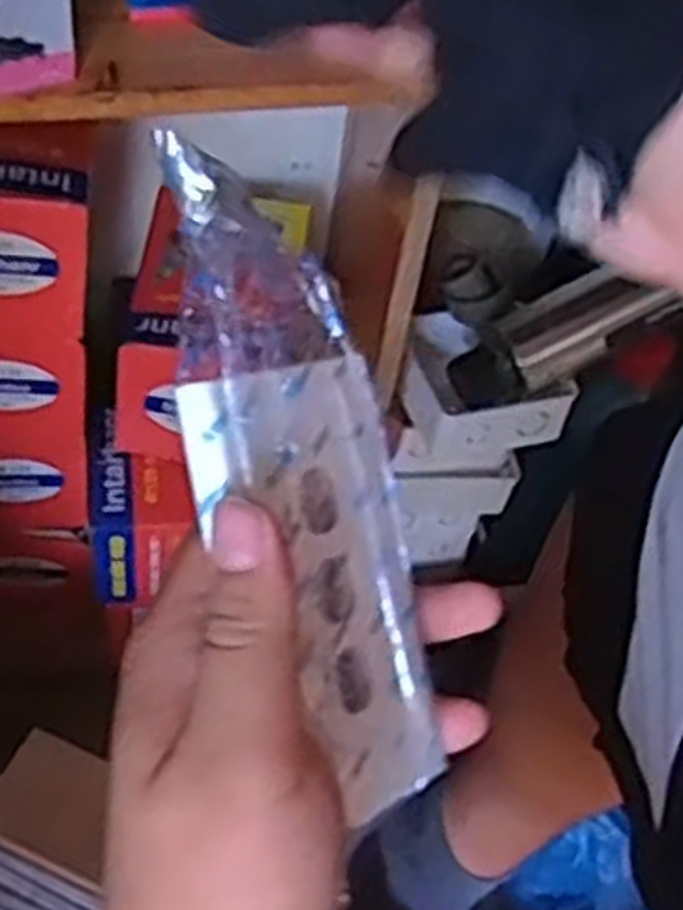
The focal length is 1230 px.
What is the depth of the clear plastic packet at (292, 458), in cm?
31.8
